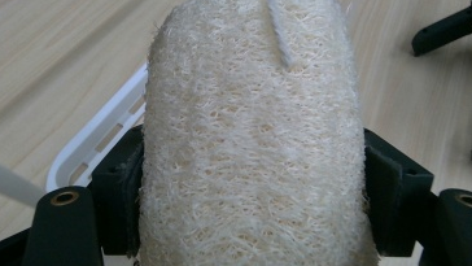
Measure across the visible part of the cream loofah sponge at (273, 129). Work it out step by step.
Actual size ~ 5.7 cm
Edge pixels: (144, 129), (362, 129)
Size in the image = 362 - 144 = 218 px
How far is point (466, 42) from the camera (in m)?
0.249
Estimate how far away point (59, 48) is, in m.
0.211
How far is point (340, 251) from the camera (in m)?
0.062
